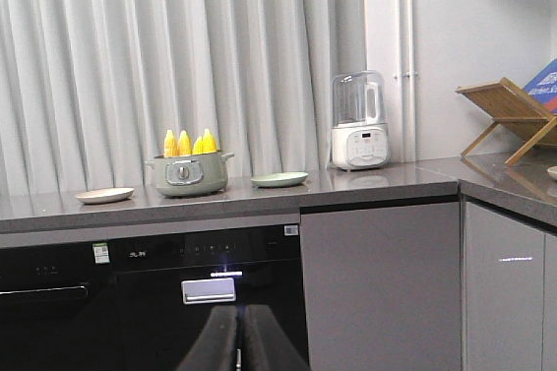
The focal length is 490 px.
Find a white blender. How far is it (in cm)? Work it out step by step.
Pixel: (359, 121)
Edges: (352, 73), (361, 169)
Apparent size = √((361 - 352)² + (169 - 73)²) = 96 px
Real size ≈ 36.0 cm
Depth = focal length × real size / apparent size = 490 × 36.0 / 96 = 183.8 cm
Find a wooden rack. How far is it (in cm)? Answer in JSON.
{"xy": [507, 115], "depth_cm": 173.3}
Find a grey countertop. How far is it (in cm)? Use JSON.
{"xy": [369, 184], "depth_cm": 147.8}
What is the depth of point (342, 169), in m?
1.92
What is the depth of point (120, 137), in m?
2.03
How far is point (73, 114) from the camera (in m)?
2.06
